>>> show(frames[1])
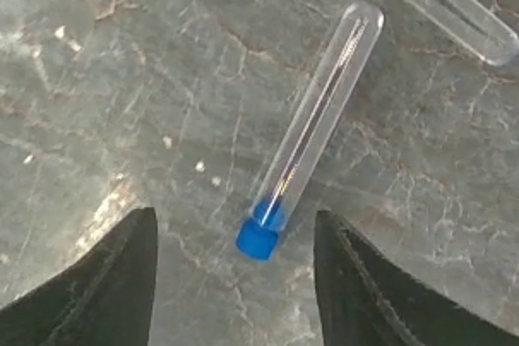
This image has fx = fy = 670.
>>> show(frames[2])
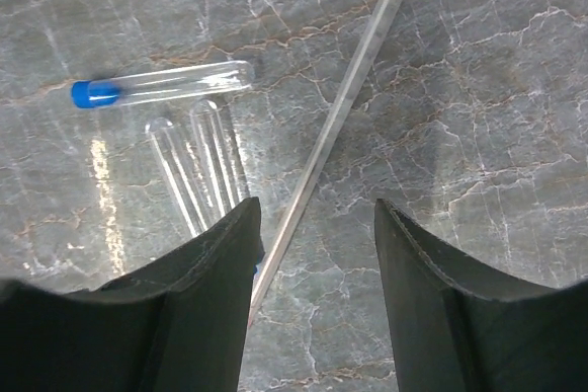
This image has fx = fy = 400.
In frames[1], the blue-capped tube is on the right.
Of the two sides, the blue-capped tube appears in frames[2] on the left.
